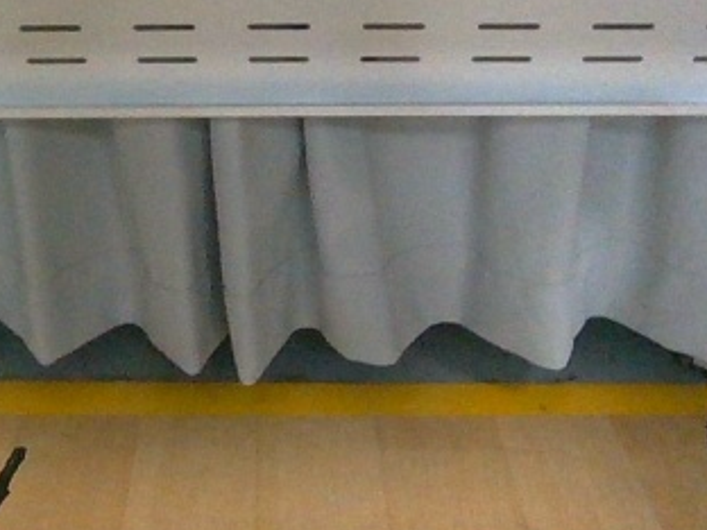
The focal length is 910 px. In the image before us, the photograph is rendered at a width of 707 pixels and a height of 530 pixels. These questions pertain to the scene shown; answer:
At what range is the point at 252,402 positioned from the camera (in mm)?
919

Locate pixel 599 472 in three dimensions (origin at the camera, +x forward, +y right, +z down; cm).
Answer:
(88.7, 22.6, 19.2)

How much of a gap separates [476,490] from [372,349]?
0.165 m

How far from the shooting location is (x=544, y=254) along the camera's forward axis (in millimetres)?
887

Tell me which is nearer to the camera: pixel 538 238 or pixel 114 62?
pixel 114 62

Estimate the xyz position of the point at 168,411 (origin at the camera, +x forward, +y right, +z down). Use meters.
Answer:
(0.901, -0.186, 0.146)

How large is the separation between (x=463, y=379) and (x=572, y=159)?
0.266 m

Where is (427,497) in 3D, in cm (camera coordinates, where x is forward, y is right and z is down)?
(85.3, 6.5, 21.1)

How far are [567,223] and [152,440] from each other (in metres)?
0.444

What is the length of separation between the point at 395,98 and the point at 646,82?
0.209 metres

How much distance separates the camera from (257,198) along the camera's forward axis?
81.1cm

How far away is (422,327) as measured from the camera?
3.087 ft

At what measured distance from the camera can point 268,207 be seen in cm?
82.8

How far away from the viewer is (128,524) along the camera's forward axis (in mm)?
798

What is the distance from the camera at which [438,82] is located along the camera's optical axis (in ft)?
2.517

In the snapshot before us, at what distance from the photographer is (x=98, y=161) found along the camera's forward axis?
84.3cm

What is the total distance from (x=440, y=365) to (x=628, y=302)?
0.660ft

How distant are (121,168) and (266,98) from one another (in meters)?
0.159

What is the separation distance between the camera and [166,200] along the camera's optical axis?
2.673ft

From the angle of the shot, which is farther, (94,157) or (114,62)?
(94,157)

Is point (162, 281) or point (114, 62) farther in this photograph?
point (162, 281)
